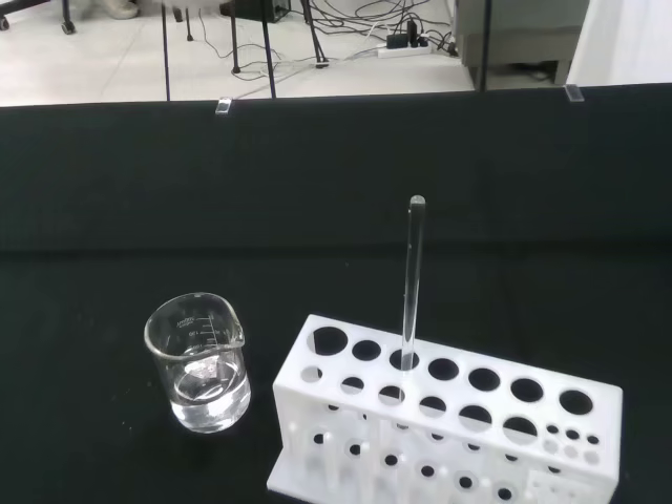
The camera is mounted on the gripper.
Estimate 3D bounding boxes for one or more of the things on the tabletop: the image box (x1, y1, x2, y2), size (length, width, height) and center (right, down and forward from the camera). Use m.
glass beaker: [144, 293, 251, 433], [0.068, 0.066, 0.098], [-0.107, 0.090, 0.517] m

